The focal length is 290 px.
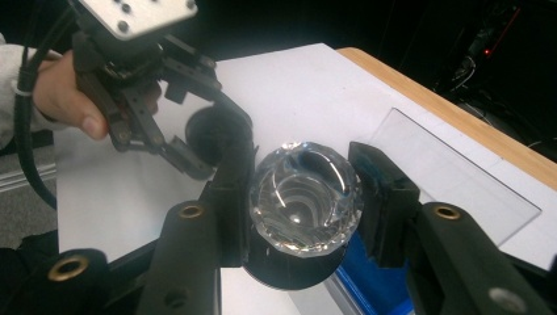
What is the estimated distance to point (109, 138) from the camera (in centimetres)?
34.2

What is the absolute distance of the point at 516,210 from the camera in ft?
0.676

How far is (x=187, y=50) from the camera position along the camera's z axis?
0.236m

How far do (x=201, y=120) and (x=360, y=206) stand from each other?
0.169 m

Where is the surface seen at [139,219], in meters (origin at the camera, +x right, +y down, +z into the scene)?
(-0.129, 0.059, 0.266)

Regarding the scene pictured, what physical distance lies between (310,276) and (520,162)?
459 millimetres

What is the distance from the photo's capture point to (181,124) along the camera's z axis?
1.230ft

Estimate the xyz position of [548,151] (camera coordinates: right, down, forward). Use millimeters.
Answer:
(1423, -30, 1493)

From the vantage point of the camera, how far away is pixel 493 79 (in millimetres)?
1781

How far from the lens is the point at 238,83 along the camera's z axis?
1.520ft

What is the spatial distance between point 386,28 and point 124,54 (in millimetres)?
1478

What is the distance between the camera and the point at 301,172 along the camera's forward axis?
0.297ft

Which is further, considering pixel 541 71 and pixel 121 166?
pixel 541 71

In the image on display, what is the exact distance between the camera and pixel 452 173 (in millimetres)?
241

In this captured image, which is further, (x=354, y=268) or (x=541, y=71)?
(x=541, y=71)

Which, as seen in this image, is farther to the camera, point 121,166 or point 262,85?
point 262,85

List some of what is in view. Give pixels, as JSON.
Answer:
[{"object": "clear faceted stamp handle", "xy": [305, 196]}]

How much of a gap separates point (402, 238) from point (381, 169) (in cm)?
2.0
